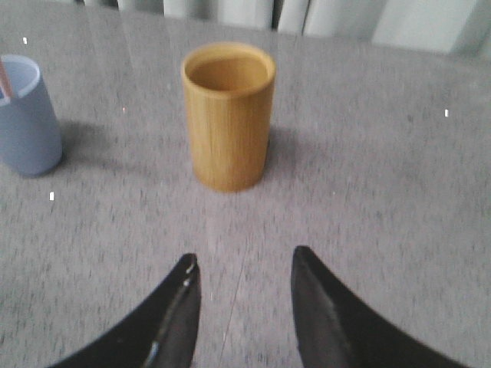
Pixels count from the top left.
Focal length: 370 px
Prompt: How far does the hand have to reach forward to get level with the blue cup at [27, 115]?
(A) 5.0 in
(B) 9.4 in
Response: (B)

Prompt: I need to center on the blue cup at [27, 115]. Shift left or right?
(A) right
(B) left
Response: (B)

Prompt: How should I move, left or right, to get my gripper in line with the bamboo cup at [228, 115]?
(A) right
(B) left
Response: (B)

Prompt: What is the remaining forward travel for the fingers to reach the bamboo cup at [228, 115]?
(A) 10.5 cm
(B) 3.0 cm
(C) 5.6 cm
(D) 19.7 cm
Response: (D)

